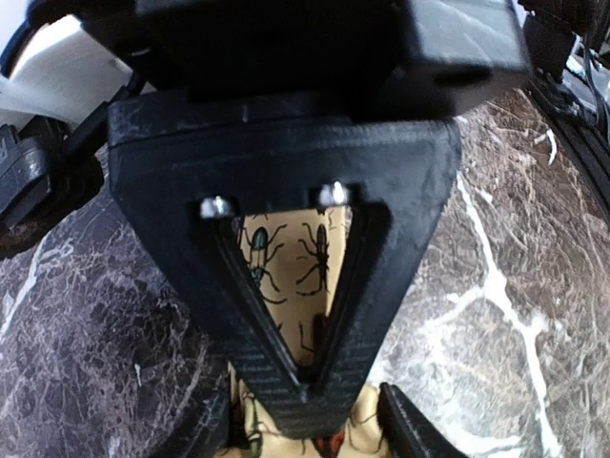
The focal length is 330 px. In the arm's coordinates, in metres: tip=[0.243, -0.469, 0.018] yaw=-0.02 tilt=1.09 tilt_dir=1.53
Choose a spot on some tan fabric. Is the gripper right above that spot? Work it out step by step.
Tan fabric: pixel (297, 283)
Spot straight below the gripper: (304, 403)
Offset right in the image ≈ -0.003 m
Offset up in the image ≈ 0.039 m
Image right, in the arm's axes = (cos(yaw), sin(yaw)) = (cos(-0.02), sin(-0.02)) = (1.000, -0.020)
Image up, in the arm's axes = (-sin(yaw), cos(yaw)) = (0.020, 1.000)
Move = offset right × image right + offset up × image up = -0.003 × (1.000, -0.020) + 0.039 × (0.020, 1.000) = (-0.002, 0.039) m
New position = tip + move = (0.243, -0.469) + (-0.002, 0.039) = (0.241, -0.430) m
Length of the move = √((-0.002)² + 0.039²) = 0.039 m
Lined up (within 0.02 m)? 0.039 ≥ 0.02, so no
